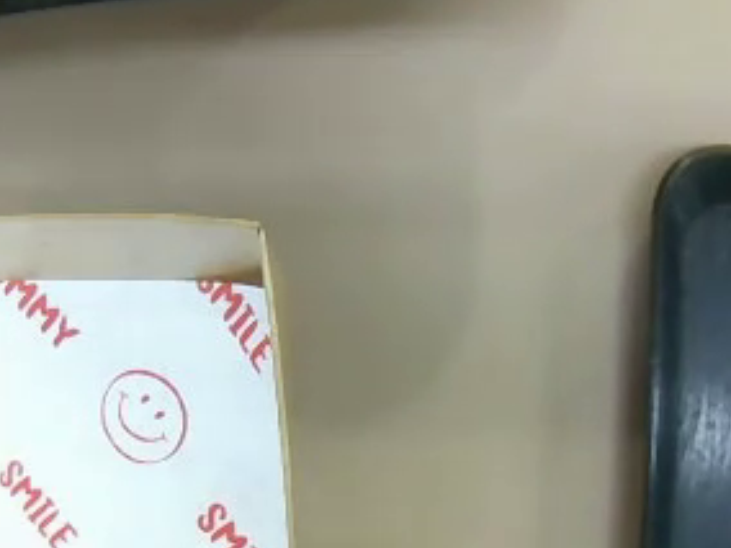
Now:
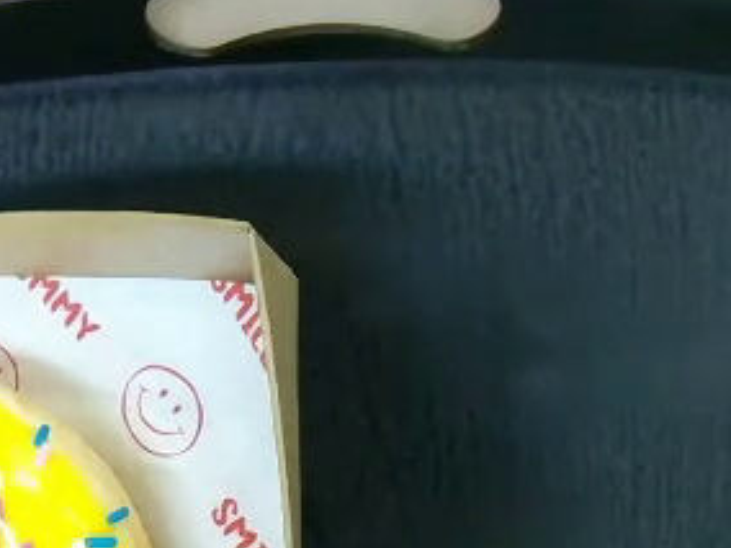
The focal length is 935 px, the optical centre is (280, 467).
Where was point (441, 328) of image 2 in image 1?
out of view
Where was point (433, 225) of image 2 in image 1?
out of view
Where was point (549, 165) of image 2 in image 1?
out of view
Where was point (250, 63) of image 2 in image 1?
out of view
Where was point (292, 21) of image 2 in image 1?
out of view
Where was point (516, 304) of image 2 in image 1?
out of view
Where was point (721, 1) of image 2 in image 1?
out of view
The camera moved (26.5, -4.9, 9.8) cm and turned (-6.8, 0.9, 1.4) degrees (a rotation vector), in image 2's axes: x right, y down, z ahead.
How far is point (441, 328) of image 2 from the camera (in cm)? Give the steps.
Match in image 1: out of view, so can't triangulate
Depth by eye ≈ 23.2 cm
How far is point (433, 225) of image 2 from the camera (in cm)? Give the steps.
Match in image 1: out of view, so can't triangulate
Depth by eye ≈ 22.5 cm
